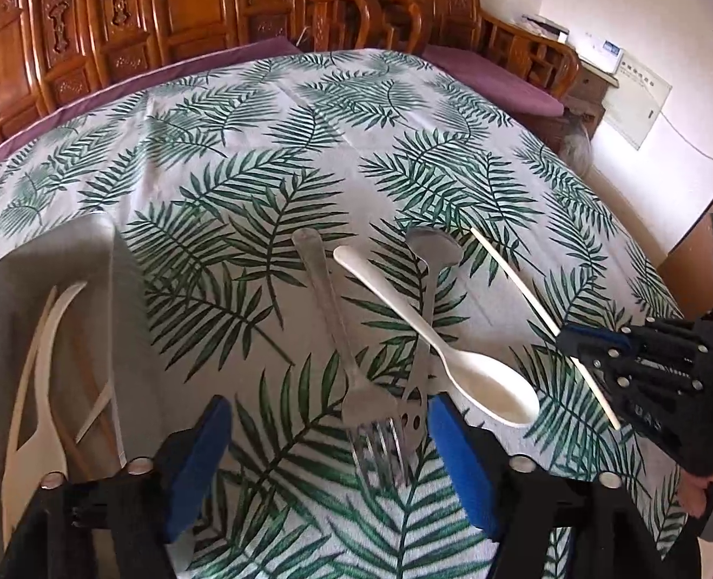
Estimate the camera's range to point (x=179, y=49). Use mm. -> 755
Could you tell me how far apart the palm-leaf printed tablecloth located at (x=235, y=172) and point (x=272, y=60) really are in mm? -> 326
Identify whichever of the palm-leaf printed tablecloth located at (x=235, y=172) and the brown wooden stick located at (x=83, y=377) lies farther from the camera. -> palm-leaf printed tablecloth
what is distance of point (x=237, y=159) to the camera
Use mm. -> 273
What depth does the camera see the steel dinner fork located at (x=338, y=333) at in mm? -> 188
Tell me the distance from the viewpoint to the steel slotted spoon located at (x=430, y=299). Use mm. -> 208
